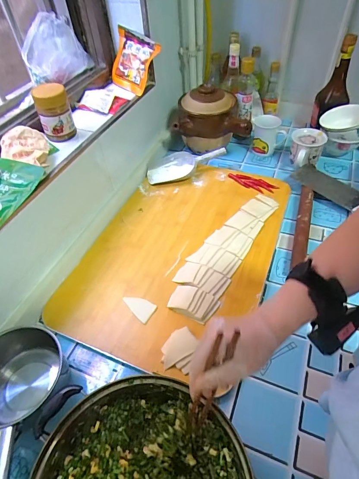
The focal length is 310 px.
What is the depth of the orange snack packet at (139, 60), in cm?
79.2
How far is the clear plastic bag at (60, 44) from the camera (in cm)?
76.5
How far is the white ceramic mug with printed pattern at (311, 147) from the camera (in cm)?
86.4
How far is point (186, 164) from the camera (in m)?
0.85
